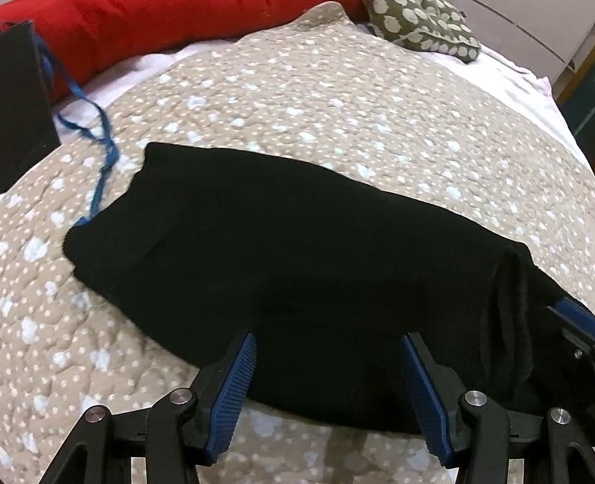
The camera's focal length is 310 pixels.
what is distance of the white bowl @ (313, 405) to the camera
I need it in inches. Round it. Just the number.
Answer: white bowl not visible
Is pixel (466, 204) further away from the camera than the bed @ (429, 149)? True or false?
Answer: false
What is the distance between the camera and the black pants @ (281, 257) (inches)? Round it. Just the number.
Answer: 6
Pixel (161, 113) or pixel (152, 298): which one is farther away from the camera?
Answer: pixel (161, 113)
